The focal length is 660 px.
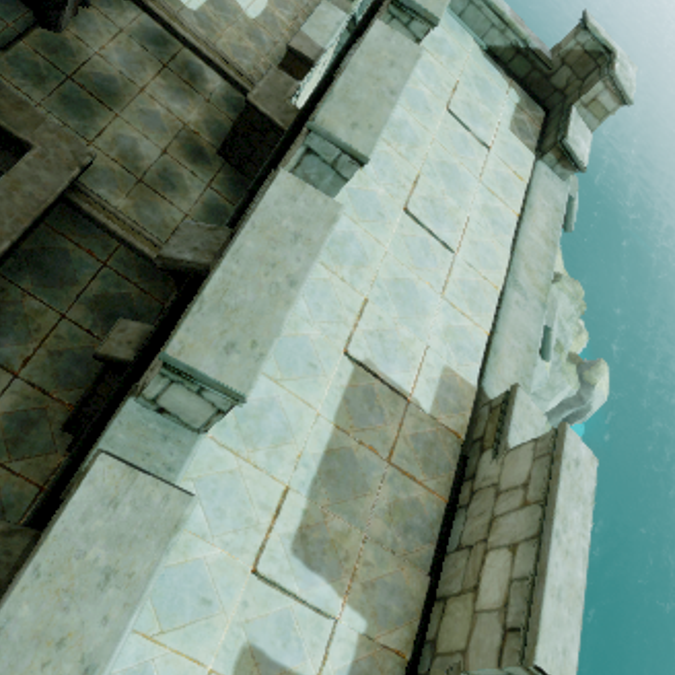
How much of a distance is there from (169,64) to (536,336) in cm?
987

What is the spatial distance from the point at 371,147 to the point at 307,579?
13.1ft

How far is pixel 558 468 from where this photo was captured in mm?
5881

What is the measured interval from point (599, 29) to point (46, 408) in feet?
34.8

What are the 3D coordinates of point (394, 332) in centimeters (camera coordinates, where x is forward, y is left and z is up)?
(756, -65, 1)

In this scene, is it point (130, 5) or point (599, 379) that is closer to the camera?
point (130, 5)

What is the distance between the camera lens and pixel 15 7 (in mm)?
12942

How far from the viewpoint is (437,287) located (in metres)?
8.45

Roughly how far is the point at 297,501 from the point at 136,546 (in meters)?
2.43

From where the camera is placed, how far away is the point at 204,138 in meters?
14.1

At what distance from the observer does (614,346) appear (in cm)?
6632

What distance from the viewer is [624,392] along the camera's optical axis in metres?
63.6

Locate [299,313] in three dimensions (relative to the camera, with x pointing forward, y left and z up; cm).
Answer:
(691, 39, 20)

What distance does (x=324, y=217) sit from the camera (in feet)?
18.5

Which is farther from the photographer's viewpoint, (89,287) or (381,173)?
(89,287)

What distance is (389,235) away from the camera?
8.31 meters

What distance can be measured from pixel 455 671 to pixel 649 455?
60952 millimetres

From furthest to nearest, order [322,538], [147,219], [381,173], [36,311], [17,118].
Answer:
1. [147,219]
2. [17,118]
3. [36,311]
4. [381,173]
5. [322,538]

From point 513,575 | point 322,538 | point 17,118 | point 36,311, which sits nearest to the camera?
point 513,575

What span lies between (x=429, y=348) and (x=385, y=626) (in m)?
3.30

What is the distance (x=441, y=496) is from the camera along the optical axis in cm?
683

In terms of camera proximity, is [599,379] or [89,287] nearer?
[89,287]

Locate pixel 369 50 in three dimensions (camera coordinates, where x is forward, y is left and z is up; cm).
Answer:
(735, -33, 289)
